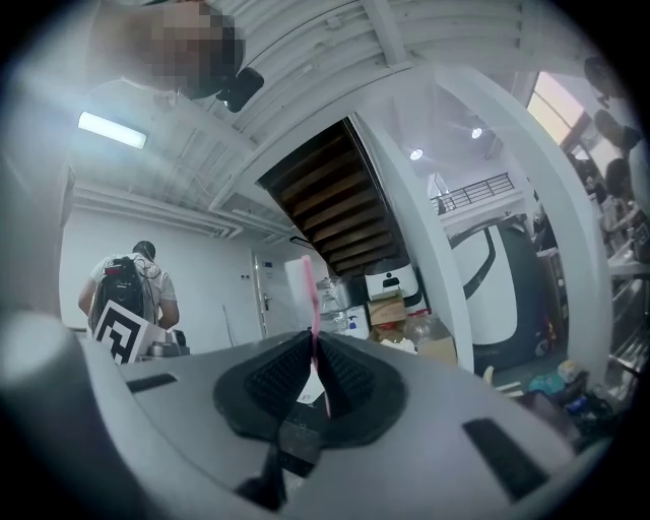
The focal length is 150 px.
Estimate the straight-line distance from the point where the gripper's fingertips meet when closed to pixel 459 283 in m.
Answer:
0.881

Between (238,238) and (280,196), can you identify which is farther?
(238,238)

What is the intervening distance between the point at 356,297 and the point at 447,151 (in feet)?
21.468

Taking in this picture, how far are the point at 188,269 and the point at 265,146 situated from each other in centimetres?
201.4

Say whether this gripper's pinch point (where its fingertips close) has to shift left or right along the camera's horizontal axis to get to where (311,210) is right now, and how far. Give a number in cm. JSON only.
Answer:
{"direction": "left", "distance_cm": 15.3}

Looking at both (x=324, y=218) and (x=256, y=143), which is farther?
(x=324, y=218)

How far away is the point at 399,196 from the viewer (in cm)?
119.7

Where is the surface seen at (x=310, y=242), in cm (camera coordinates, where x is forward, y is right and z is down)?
(246.2, -19.8, -26.8)

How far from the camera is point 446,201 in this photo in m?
5.181

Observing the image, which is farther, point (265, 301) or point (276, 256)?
point (276, 256)

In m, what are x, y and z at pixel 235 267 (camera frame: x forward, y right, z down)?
(2.561, -1.582, 0.160)

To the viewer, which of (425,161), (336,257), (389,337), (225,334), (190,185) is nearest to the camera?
(389,337)

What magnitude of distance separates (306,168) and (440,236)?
1626mm

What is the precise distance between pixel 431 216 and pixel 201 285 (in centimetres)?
281.0

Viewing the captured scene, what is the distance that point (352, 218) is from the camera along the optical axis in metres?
2.179

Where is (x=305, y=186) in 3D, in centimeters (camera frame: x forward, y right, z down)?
(182.4, -21.8, -91.5)

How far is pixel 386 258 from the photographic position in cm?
249.2

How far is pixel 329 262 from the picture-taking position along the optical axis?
280.6cm

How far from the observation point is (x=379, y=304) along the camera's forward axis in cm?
126.3

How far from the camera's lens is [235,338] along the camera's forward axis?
2.088 metres

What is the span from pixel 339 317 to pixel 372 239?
140.1cm

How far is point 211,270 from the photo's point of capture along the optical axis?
2175 mm

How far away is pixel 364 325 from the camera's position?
1.257 metres

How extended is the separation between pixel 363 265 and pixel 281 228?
1.719 m

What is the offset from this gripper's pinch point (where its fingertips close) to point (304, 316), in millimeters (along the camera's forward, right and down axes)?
(3520, -443, 1366)

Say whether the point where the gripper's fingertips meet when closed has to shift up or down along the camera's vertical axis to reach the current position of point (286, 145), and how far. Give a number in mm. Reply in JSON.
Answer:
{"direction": "up", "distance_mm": 1187}

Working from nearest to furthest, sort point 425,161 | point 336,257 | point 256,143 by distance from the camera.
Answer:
point 256,143
point 336,257
point 425,161
